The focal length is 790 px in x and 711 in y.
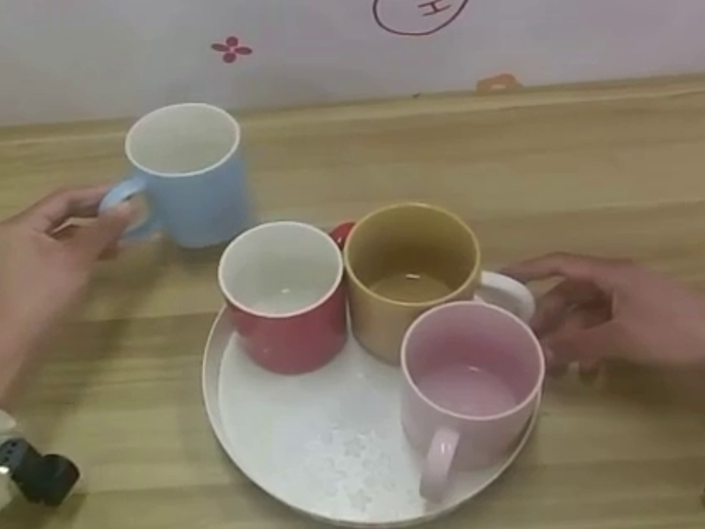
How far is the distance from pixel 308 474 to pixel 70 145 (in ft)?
1.43

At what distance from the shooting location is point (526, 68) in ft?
2.40

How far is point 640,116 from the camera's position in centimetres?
71.4

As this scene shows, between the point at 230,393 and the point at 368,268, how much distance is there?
0.14 meters

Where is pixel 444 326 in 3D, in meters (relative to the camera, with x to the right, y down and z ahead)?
(0.054, 0.040, 0.487)

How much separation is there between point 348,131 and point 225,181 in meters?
0.17

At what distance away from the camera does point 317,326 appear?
1.752 feet

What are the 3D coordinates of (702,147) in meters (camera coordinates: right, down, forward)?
(0.301, -0.113, 0.686)

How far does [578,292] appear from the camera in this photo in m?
0.56

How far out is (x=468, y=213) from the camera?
2.164 ft

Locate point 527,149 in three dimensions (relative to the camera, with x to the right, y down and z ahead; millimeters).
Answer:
(152, -112, 688)

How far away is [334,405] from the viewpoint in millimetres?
551

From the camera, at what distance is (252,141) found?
0.70m

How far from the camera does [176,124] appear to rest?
541 mm

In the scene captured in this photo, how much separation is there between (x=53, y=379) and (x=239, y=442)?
156 mm

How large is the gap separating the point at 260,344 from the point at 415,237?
134 mm

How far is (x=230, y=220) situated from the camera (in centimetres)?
60.5
